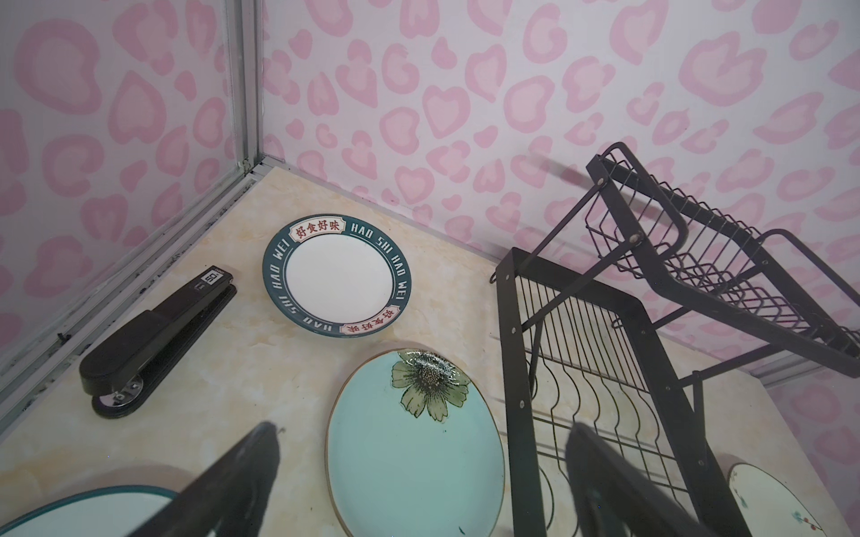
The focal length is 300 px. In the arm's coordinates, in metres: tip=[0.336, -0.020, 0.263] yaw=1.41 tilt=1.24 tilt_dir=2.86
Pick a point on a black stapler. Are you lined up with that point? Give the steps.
Black stapler: at (153, 334)
Spot straight below the gripper: (313, 526)
Offset right in the picture ≈ -0.169 m
Offset up in the picture ≈ 0.114 m
Picture right, in the arm's axes = (cos(yaw), sin(yaw)) = (cos(1.41), sin(1.41)) = (0.160, 0.987)
Picture up, in the arm's axes = (-sin(yaw), cos(yaw)) = (-0.987, 0.160)
Move = offset right × picture right + offset up × picture up = -0.169 × (0.160, 0.987) + 0.114 × (-0.987, 0.160) = (-0.140, -0.149) m
Target = tip + move = (0.336, -0.020) + (-0.140, -0.149) = (0.196, -0.169) m
Length of the move = √((-0.140)² + (-0.149)²) = 0.204 m
Lined up (within 0.02 m)? 0.204 ≥ 0.02, so no
